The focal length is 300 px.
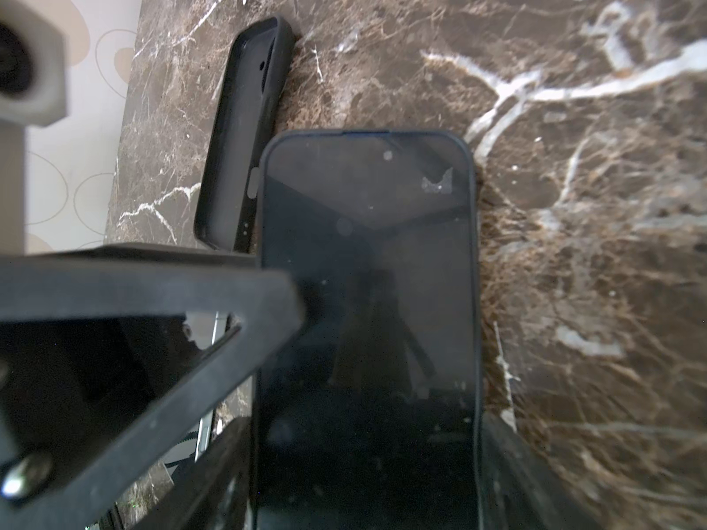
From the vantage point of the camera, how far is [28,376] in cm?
6.9

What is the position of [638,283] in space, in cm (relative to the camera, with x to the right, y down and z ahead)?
(7.6, 0.5, 7.5)

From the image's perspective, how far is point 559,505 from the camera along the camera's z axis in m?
0.06

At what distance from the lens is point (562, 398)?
0.275 feet

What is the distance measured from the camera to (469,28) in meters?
0.11

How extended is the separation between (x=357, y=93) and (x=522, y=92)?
0.260ft

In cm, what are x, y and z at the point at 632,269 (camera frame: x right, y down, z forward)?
(7.5, 0.1, 7.6)

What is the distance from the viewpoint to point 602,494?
0.249 ft

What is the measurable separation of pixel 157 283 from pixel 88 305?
0.01m

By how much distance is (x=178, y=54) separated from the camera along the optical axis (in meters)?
0.33

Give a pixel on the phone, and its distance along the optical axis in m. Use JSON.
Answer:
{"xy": [365, 274], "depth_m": 0.094}

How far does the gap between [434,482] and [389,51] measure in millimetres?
163

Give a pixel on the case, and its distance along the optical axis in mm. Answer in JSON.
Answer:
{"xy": [242, 138], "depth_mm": 217}

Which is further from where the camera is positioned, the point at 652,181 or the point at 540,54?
the point at 540,54

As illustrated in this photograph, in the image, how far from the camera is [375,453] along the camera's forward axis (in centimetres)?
9.1

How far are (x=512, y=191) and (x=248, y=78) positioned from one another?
20.4cm

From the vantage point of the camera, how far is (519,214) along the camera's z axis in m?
0.10

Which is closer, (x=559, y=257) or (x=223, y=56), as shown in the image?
(x=559, y=257)

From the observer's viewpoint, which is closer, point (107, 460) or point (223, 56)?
point (107, 460)
